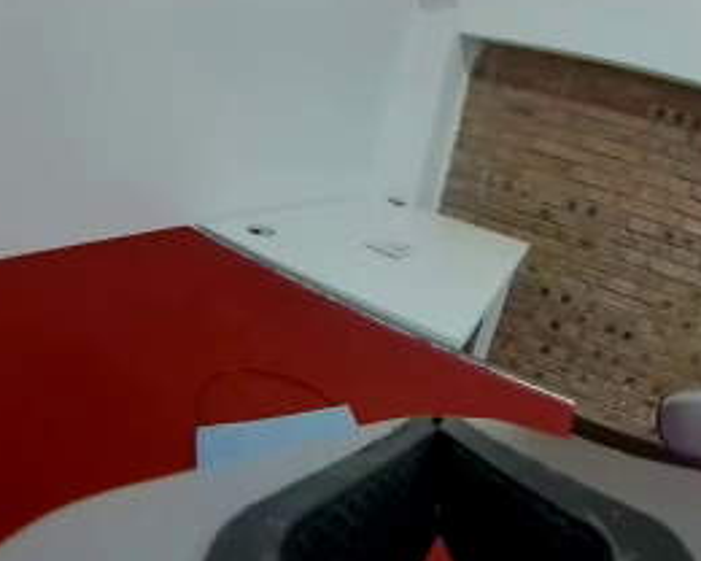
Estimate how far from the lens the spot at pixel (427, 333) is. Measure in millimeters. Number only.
654
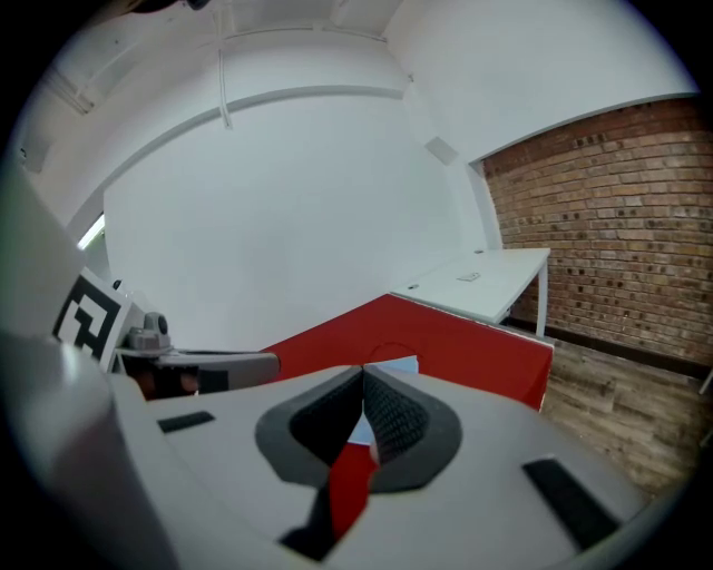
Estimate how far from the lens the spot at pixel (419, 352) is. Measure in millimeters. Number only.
431
